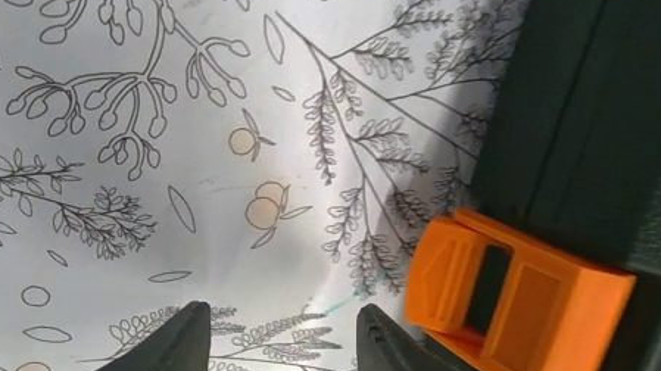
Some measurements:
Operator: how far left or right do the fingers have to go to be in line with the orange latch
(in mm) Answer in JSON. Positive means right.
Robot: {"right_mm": 61}
